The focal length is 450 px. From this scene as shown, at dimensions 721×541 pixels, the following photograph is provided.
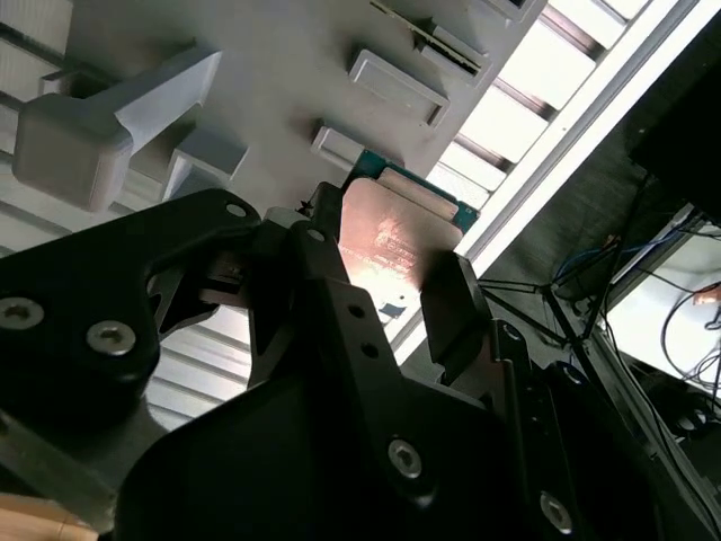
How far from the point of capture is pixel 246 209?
0.358 ft

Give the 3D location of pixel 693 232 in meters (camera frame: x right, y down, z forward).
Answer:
(0.779, -0.083, 1.028)

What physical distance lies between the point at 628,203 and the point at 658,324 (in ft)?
1.228

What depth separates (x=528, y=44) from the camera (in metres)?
0.249

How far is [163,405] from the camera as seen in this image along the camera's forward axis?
43.0 centimetres

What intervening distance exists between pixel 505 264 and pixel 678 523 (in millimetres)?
1340

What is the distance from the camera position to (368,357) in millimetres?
77

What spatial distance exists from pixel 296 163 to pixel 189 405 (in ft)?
0.902

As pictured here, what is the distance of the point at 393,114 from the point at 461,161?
2.24 inches

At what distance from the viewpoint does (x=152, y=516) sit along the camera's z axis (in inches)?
1.94

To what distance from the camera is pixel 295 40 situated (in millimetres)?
243

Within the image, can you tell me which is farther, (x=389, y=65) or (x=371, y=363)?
(x=389, y=65)

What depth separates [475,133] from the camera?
0.913 feet

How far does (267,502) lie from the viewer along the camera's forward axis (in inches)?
2.21

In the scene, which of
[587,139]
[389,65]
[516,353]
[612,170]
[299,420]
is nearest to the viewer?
[299,420]

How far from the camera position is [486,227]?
316 mm

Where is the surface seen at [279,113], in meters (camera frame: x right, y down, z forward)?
(-0.047, -0.092, 0.266)

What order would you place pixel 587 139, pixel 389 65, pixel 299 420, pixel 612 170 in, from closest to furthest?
pixel 299 420 < pixel 389 65 < pixel 587 139 < pixel 612 170

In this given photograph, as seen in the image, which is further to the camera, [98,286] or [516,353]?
[516,353]

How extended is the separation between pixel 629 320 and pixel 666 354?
0.706ft

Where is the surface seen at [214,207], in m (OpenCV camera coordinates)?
(-0.033, -0.014, 0.103)

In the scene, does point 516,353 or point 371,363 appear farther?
point 516,353

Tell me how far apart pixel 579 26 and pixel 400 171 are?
0.185 meters
